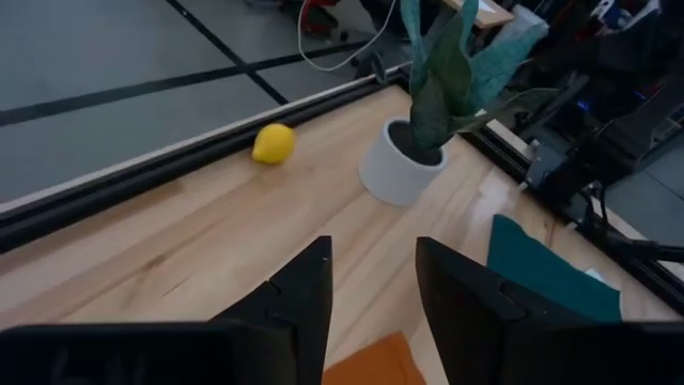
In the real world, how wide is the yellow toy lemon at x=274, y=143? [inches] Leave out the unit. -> 1.8
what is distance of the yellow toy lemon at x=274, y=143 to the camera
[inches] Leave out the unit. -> 15.4
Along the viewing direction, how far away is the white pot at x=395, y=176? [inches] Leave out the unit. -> 16.7
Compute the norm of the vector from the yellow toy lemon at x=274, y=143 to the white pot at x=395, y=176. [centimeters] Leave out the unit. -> 15.1
